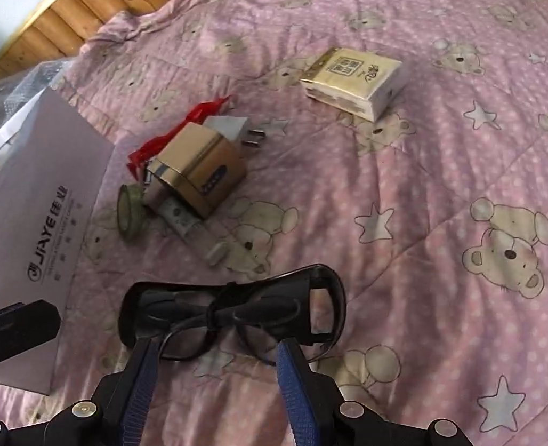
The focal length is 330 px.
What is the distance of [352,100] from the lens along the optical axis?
0.231 meters

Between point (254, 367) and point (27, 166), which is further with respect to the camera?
point (27, 166)

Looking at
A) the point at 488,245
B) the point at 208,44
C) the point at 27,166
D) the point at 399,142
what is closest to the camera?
the point at 488,245

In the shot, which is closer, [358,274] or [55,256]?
[358,274]

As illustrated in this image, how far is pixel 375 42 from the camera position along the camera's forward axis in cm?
28.5

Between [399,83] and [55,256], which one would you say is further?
[55,256]

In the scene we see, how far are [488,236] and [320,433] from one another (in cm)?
15.1

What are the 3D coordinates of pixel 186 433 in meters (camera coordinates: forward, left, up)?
(0.160, 0.047, -0.124)

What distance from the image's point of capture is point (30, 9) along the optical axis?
52.0cm

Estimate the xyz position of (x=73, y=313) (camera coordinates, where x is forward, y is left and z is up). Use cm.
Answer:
(25.0, 18.0, -8.1)

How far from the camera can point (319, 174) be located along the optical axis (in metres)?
0.226

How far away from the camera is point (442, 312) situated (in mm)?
150

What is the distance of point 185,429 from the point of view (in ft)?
0.532

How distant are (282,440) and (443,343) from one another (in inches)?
3.74

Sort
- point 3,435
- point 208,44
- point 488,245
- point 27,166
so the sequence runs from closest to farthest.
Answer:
point 3,435
point 488,245
point 27,166
point 208,44

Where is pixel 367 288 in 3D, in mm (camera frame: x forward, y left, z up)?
(172, -52, -34)

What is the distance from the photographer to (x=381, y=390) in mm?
139

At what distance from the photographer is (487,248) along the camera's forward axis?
0.514ft

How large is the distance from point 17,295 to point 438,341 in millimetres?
307

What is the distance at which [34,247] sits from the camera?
0.781 feet

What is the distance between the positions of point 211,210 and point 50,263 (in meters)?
0.166

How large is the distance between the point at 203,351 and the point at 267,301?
59 mm
